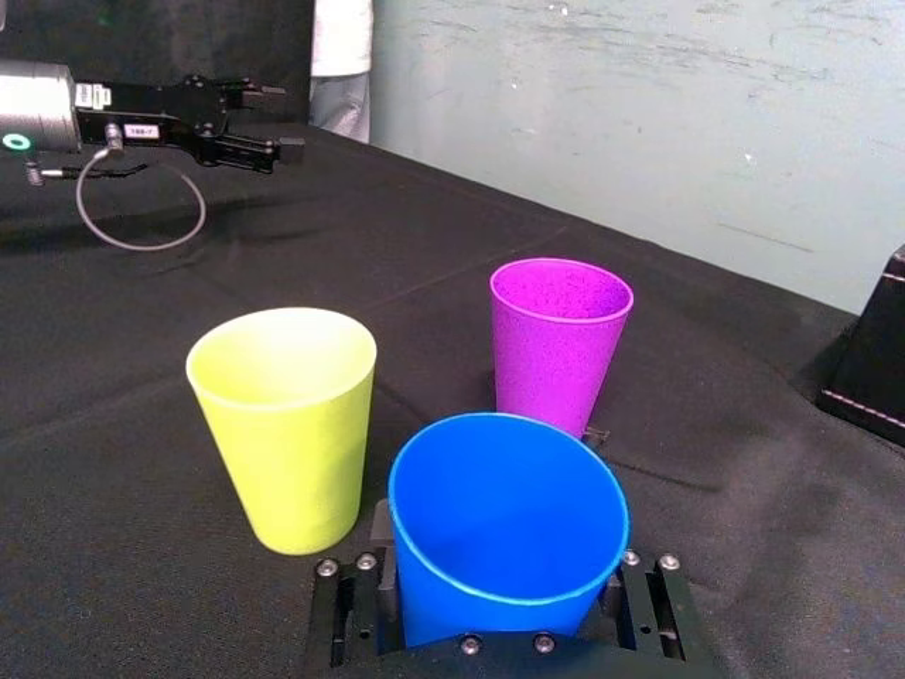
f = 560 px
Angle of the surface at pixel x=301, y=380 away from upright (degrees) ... 7
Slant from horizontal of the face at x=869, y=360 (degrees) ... 89
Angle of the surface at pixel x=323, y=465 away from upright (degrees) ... 8
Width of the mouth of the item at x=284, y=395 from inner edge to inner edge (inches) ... 2.3
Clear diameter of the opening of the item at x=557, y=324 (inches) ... 2.4
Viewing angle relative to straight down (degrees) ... 58
